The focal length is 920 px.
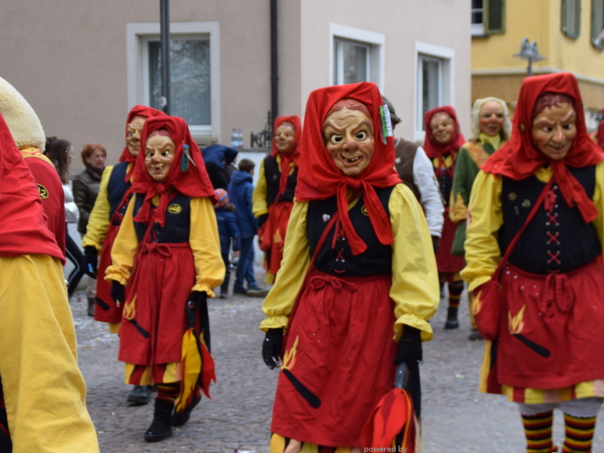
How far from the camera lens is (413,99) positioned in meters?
17.8

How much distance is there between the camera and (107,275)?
630cm

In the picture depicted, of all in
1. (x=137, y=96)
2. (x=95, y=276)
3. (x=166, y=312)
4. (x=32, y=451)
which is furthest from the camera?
(x=137, y=96)

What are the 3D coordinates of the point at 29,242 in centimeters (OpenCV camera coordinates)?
(-67, 4, 228)

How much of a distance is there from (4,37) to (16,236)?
1381 cm

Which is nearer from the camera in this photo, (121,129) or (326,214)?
(326,214)

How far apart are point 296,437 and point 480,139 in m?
5.65

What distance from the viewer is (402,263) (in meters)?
4.18

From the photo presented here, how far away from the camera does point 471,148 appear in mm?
9138

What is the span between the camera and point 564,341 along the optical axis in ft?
15.9

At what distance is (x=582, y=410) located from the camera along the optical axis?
4863 mm

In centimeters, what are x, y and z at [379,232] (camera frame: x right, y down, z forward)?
(35, 3, 422)

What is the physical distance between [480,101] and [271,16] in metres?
5.61

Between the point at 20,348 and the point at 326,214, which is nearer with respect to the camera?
the point at 20,348

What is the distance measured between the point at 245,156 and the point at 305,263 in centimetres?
1024

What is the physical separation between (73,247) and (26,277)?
5610 millimetres

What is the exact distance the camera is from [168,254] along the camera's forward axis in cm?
617

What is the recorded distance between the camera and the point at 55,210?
13.0 feet

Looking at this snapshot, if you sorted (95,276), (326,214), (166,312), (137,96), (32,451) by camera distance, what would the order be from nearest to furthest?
1. (32,451)
2. (326,214)
3. (166,312)
4. (95,276)
5. (137,96)

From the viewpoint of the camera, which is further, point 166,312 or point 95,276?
point 95,276

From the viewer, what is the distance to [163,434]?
6.01m

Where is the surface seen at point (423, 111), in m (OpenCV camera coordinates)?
(2.51, -2.38, 19.11)

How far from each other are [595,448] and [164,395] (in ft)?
9.02
